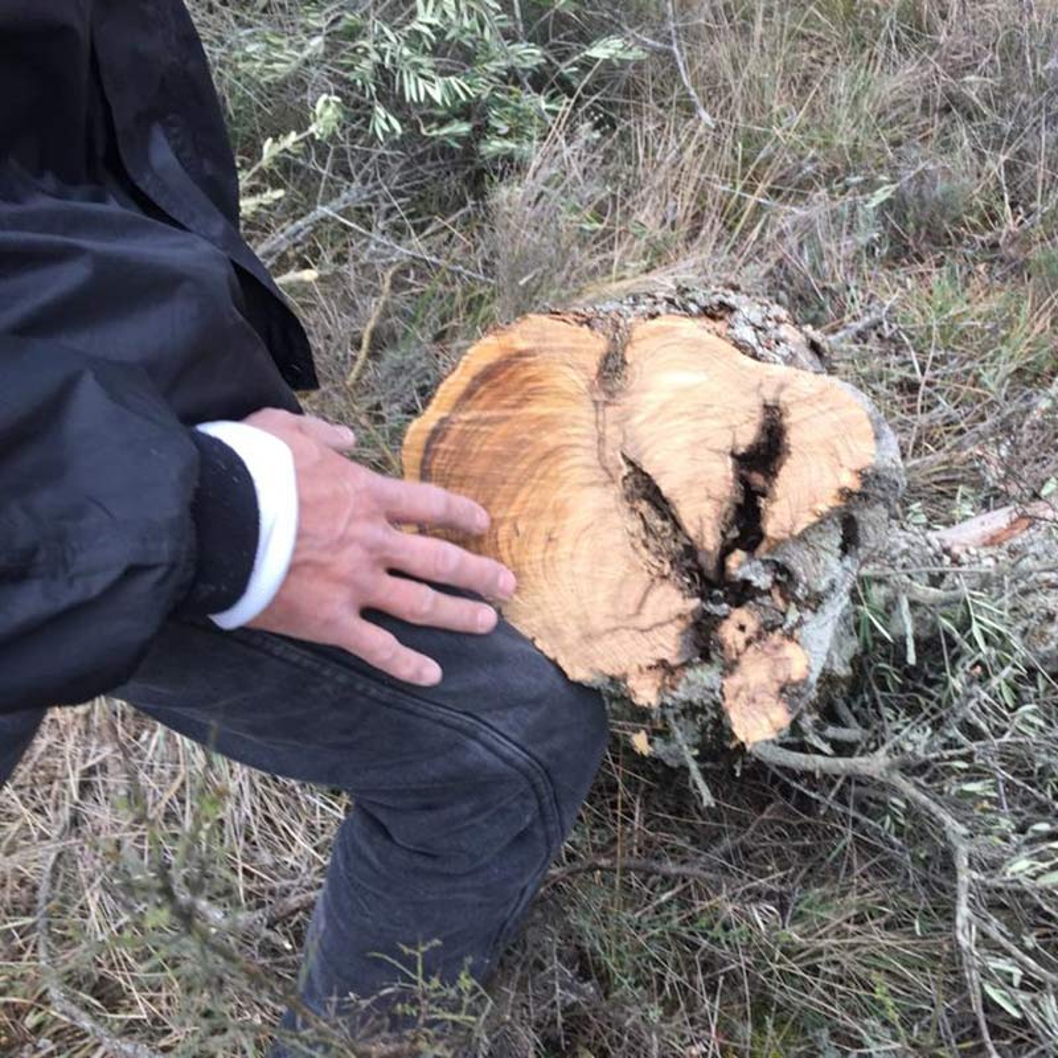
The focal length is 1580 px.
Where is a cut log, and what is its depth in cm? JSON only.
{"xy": [669, 497], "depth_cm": 109.7}
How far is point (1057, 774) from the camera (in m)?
1.319
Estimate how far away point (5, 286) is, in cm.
88.9
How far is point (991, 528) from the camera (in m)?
1.419
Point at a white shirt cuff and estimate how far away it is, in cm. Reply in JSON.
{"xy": [270, 515], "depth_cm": 92.7}
